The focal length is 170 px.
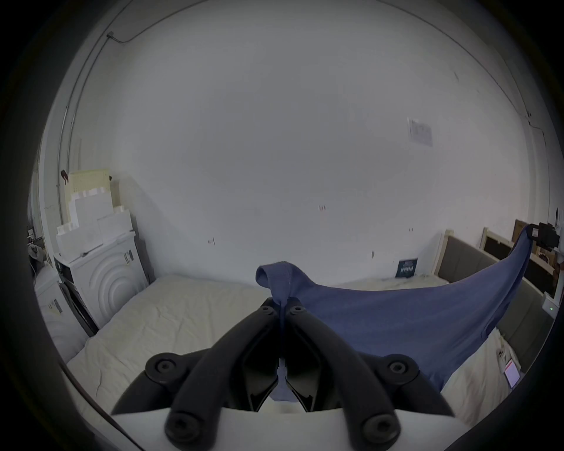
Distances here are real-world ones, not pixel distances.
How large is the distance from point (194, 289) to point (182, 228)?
390 mm

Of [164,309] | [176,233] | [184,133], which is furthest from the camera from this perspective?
[176,233]

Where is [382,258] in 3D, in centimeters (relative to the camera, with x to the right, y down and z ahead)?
(63.3, 20.7, 92.2)

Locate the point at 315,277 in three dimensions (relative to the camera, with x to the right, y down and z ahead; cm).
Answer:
(20.3, 31.0, 97.1)

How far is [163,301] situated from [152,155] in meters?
0.93

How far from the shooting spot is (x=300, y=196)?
85.6cm

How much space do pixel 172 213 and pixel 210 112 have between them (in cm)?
66.3

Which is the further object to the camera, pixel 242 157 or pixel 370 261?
pixel 370 261

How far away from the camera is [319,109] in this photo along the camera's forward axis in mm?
724

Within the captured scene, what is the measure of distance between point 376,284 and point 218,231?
3.324 ft

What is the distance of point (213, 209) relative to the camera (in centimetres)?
90.2

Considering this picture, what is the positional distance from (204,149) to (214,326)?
912 mm

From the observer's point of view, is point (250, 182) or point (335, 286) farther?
point (335, 286)

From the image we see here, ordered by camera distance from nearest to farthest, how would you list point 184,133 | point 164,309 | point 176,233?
1. point 164,309
2. point 184,133
3. point 176,233

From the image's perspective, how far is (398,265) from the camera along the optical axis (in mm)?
927

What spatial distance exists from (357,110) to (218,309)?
1283 millimetres

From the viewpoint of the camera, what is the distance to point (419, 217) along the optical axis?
83.9 centimetres

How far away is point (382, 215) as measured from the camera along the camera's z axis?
0.85m

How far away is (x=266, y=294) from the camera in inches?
34.80

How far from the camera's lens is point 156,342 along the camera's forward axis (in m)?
0.45

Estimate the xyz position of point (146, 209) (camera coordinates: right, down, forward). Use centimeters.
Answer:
(-97.3, -11.8, 93.3)

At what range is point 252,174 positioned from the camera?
0.84m

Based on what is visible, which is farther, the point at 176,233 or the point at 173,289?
the point at 176,233
